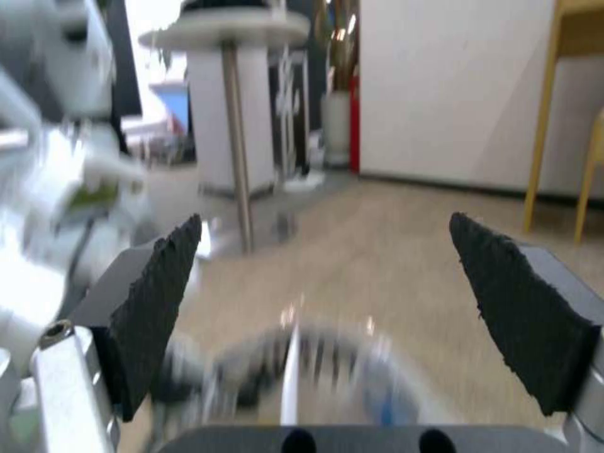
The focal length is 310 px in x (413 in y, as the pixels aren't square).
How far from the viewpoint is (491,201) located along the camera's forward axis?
1.79m

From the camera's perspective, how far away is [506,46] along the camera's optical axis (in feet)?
5.42

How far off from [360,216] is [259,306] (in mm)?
885

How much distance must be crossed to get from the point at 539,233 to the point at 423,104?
3.004 feet

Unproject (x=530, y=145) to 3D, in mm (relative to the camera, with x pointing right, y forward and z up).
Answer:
(1238, 1663, 331)

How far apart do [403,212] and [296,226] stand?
2.077ft

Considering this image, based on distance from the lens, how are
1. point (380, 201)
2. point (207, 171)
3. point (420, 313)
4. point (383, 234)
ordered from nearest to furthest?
point (420, 313) → point (383, 234) → point (380, 201) → point (207, 171)

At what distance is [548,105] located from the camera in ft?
4.32

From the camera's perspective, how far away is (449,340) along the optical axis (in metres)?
0.87

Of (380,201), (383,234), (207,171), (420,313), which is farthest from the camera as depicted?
(207,171)

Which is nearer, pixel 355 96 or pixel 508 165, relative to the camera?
pixel 508 165

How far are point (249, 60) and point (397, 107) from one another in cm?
104.3

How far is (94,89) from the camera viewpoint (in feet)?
3.88

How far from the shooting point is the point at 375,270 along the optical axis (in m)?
1.24

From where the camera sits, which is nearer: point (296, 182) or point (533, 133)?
point (533, 133)

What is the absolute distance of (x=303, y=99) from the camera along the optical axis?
8.377 feet

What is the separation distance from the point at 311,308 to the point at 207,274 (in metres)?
0.52

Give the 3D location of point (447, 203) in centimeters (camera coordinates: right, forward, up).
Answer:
(86.5, 183.4, 10.3)

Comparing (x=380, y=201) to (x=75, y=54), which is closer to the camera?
(x=75, y=54)

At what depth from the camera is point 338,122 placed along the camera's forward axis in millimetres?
2589

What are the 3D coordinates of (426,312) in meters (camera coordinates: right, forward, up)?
(0.396, 0.981, -0.208)

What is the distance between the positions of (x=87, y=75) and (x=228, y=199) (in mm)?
1091

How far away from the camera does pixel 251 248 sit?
1489mm
